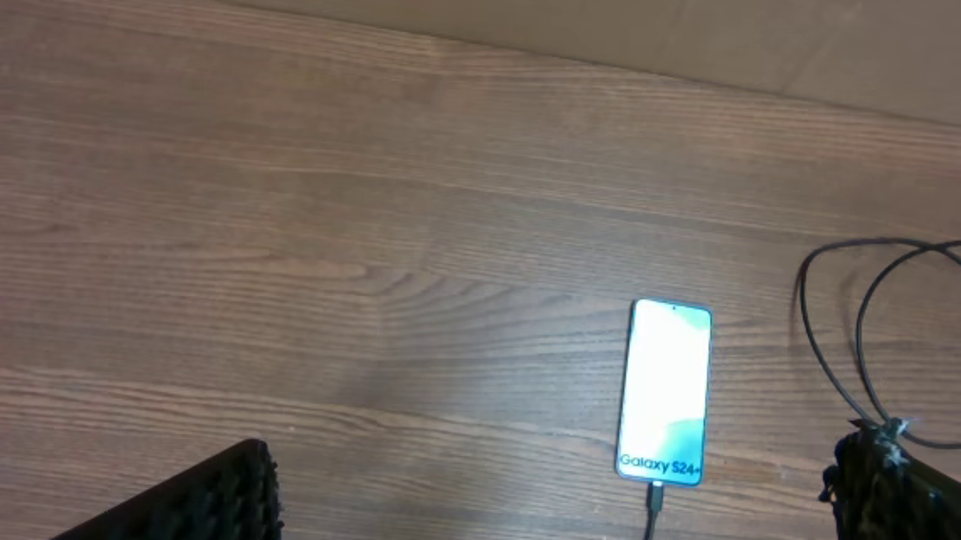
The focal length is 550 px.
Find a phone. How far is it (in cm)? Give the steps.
Pixel: (667, 367)
Edge pixels: (657, 481), (676, 303)
Apparent span = √((676 - 657)² + (481 - 303)²) = 179 px
True span ≈ 15.7 cm
Depth = focal length · true span / apparent span = 550 · 15.7 / 179 = 48.2 cm
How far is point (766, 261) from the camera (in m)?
0.540
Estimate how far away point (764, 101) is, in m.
0.591
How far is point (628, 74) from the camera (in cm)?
58.1
